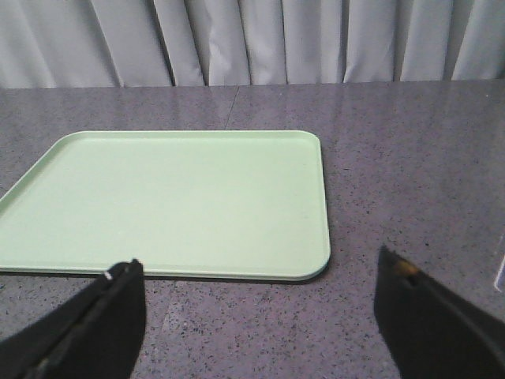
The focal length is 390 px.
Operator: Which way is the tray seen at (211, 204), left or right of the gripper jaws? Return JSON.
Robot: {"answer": "left"}
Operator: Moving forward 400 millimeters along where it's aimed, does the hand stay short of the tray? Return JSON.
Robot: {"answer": false}
